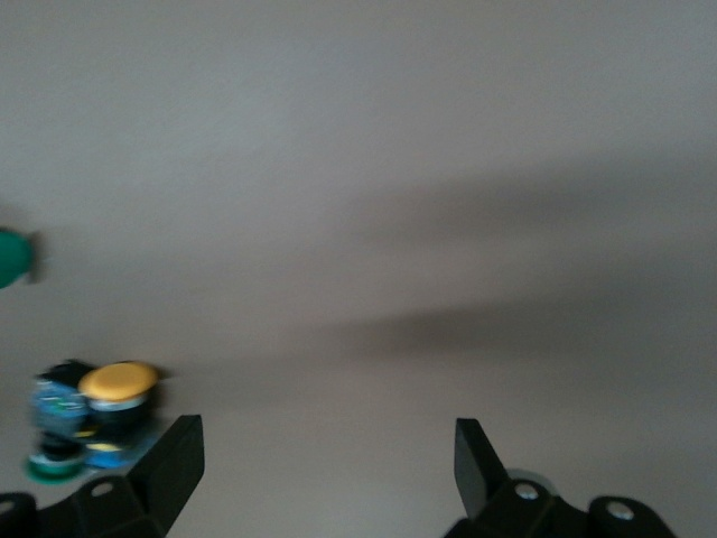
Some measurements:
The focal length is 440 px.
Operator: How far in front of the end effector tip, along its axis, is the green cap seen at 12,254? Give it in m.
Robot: 0.12 metres
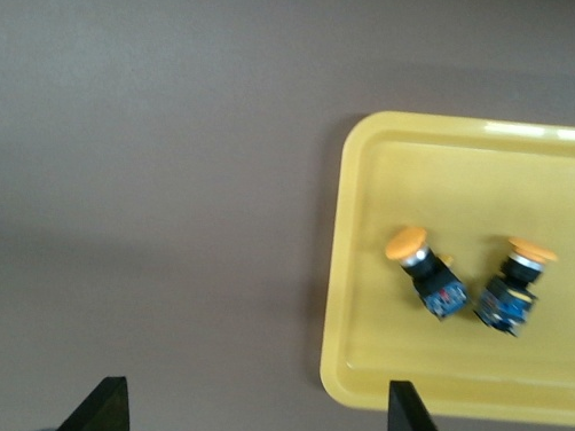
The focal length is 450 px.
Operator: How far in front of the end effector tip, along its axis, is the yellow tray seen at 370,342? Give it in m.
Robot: 0.25 metres
